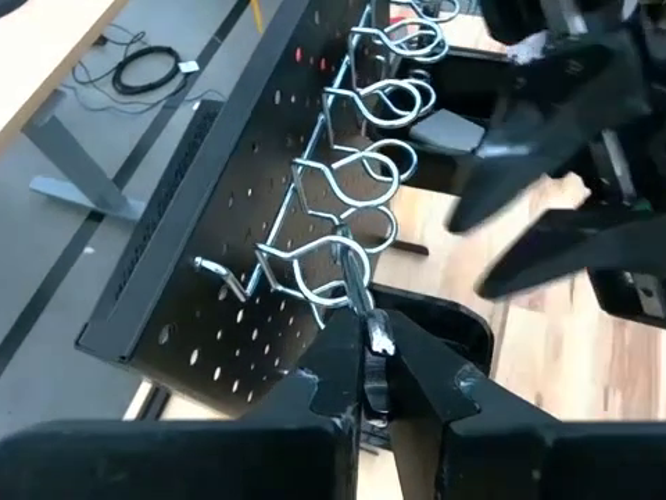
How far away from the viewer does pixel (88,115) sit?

The camera is 1.992 meters from pixel (88,115).

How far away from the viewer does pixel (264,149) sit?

The camera is 0.186 meters from pixel (264,149).

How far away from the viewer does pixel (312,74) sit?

The camera is 0.209 meters from pixel (312,74).

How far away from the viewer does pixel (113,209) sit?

The camera is 1.584 meters from pixel (113,209).

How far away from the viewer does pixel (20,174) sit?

The camera is 1.760 meters from pixel (20,174).

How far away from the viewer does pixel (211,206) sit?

The camera is 0.164 meters from pixel (211,206).

